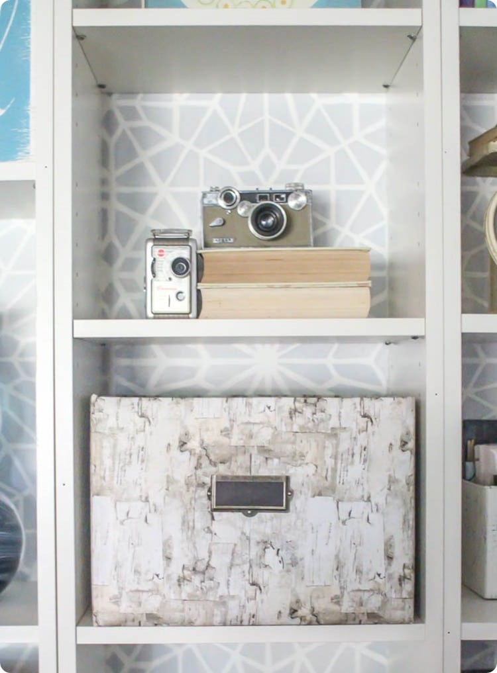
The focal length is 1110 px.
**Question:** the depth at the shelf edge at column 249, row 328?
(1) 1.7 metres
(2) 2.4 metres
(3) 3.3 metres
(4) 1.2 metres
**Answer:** 4

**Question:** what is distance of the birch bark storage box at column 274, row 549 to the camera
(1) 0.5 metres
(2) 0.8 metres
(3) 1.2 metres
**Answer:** 3

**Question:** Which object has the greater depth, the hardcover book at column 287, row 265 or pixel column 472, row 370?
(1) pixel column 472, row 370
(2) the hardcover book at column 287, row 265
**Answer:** 1

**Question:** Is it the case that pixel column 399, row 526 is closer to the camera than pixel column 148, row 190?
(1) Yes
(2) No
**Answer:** 1

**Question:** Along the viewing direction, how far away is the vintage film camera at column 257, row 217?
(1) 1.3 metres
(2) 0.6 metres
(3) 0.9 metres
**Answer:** 1

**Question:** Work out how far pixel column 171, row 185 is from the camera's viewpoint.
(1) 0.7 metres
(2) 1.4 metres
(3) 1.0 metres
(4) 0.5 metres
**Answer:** 2

